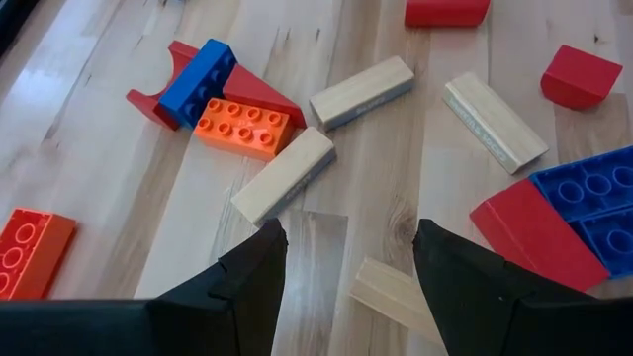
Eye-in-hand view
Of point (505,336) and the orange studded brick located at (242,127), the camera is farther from the orange studded brick located at (242,127).
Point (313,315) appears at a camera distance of 7.6 in.
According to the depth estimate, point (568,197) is 7.2 in from the camera.
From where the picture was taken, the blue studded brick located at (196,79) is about 9.1 in away.
